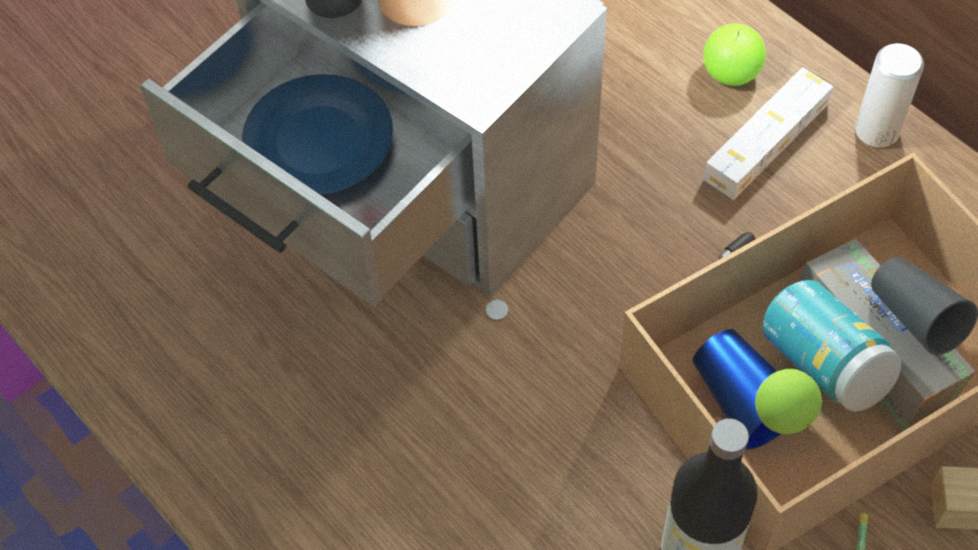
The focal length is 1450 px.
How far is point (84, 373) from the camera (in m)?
1.600
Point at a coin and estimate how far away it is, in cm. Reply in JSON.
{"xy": [497, 309], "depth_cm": 162.7}
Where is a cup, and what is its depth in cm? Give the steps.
Position in the image: (924, 305)
Edges: (872, 278), (966, 337)
Span in the image = sqrt((966 - 872)**2 + (337 - 278)**2) = 111 px
Physical span ~ 11.2 cm
Distance from the camera = focal length * physical span / span in the image = 1450 * 11.2 / 111 = 146.3 cm
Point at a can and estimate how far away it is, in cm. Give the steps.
Position in the image: (888, 95)
Edges: (866, 88), (910, 102)
Span in the image = sqrt((910 - 866)**2 + (102 - 88)**2) = 46 px
Physical span ~ 5.2 cm
Distance from the camera = focal length * physical span / span in the image = 1450 * 5.2 / 46 = 163.9 cm
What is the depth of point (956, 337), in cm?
148.2
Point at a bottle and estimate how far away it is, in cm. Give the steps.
Position in the image: (712, 495)
Edges: (674, 479), (757, 497)
Span in the image = sqrt((757 - 674)**2 + (497 - 479)**2) = 85 px
Physical span ~ 7.5 cm
Distance from the camera = focal length * physical span / span in the image = 1450 * 7.5 / 85 = 127.9 cm
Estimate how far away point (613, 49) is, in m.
1.826
